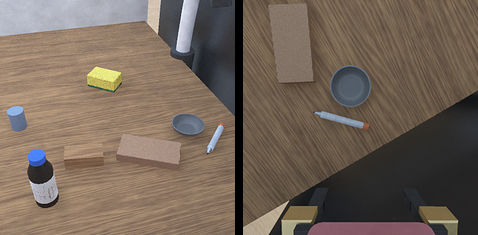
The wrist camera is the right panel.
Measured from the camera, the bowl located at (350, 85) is 309 mm away.
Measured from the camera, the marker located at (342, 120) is 309 mm away.
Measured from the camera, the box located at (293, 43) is 274 mm away.
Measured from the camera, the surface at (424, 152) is 368 mm away.
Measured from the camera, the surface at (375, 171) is 412 mm away.
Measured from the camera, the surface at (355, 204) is 331 mm away.
